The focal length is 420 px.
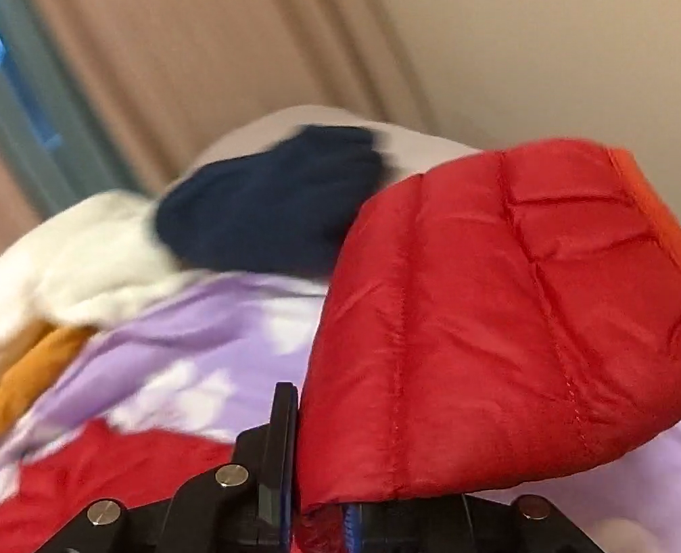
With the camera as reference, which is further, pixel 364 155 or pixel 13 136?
pixel 13 136

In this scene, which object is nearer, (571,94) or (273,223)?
(273,223)

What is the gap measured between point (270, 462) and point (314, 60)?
1261 mm

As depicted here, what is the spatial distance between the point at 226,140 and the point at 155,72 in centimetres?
29.4

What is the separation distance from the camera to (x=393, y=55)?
3.912 ft

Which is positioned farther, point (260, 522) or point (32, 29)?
point (32, 29)

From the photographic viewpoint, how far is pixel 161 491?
289mm

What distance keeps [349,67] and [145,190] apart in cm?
72.5

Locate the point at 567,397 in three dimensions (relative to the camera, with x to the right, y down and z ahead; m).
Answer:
(0.047, 0.024, 0.073)

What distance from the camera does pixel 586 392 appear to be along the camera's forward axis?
0.241 feet

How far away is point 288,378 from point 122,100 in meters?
0.999

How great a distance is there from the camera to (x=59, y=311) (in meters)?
0.472

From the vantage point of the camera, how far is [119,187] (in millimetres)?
1053

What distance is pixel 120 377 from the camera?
45.5 cm

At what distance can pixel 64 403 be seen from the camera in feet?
1.445

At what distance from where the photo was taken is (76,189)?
100.0 centimetres

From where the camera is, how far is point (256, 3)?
39.17 inches

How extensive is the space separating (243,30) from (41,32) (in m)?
0.595

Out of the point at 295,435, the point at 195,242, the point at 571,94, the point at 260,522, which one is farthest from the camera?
the point at 571,94

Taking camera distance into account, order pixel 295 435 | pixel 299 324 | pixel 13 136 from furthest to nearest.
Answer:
pixel 13 136
pixel 299 324
pixel 295 435

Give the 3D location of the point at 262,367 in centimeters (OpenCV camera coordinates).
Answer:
(-7.9, 9.3, 41.1)

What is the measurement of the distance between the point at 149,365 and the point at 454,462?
0.475 meters

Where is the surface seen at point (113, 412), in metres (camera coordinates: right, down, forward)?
(-0.288, 0.175, 0.454)
